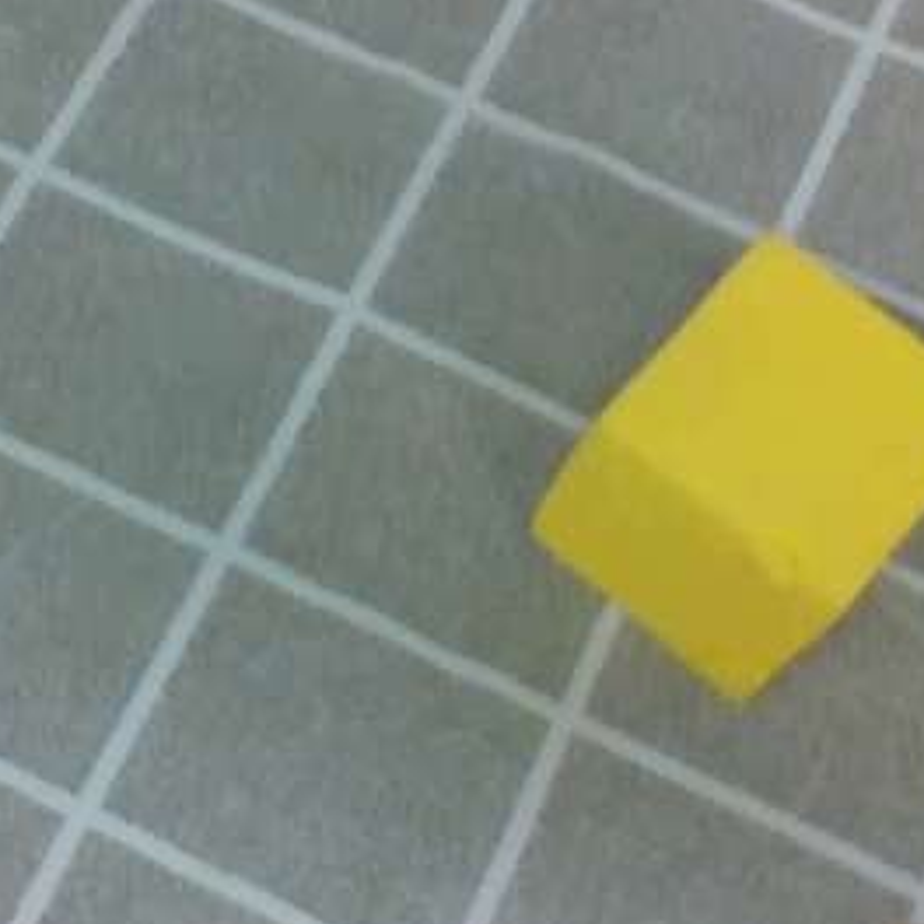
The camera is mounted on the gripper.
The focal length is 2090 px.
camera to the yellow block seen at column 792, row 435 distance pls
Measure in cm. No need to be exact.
24 centimetres.
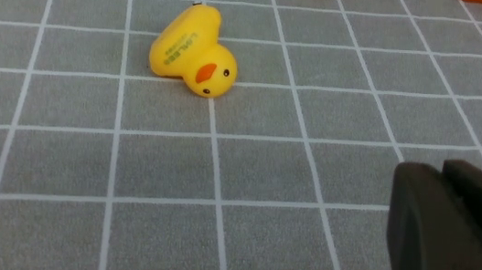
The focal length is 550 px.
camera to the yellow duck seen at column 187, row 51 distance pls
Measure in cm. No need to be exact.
29 centimetres.
